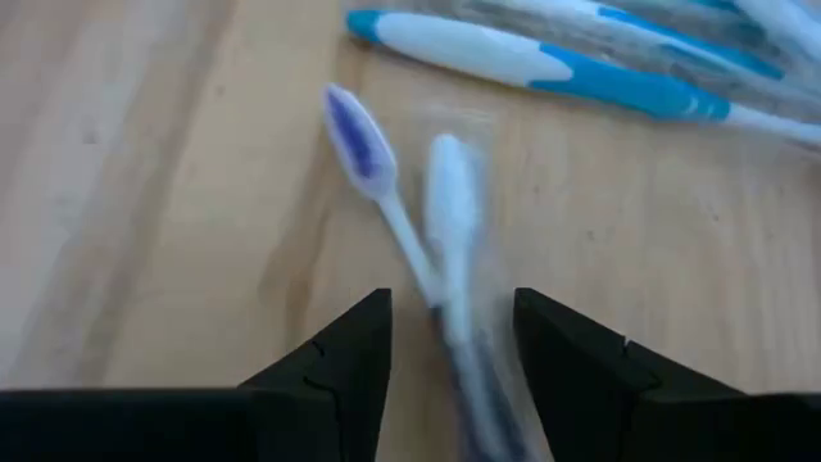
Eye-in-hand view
(1) What's the image-vertical offset of the purple-headed toothbrush at (357, 139) from the gripper's line in the wrist camera, in cm? A rough figure will do.
Solution: 4 cm up
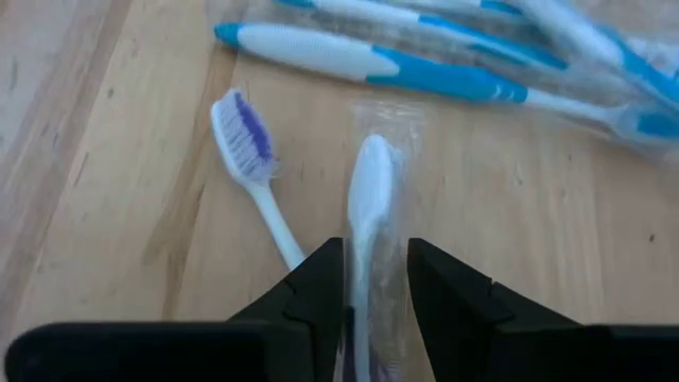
(2) What's the image-vertical offset of the purple-bristled toothbrush at (251, 138) from the gripper's line in the wrist camera, in cm? A rough figure will do.
Solution: 3 cm up
